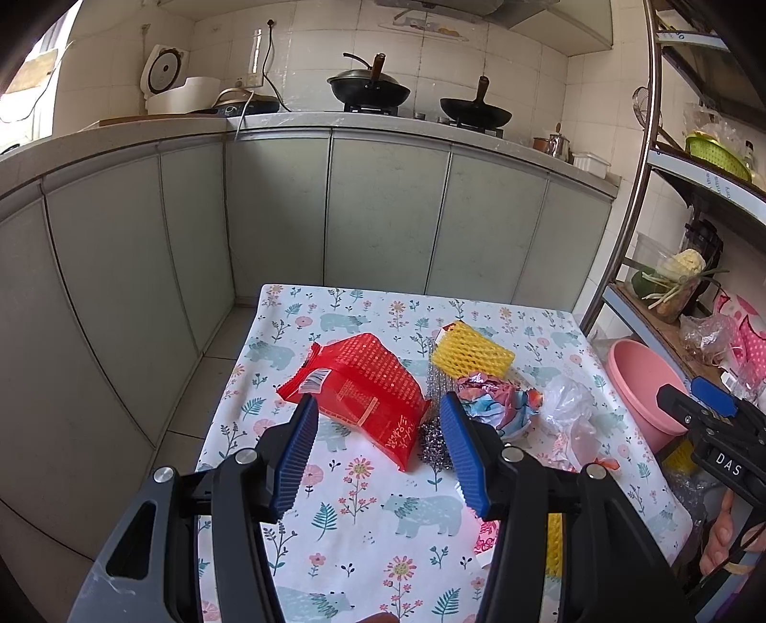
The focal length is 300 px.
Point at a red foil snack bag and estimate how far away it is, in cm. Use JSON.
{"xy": [357, 381], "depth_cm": 23.2}
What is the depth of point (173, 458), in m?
0.595
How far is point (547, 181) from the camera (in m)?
0.883
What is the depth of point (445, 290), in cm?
116.4
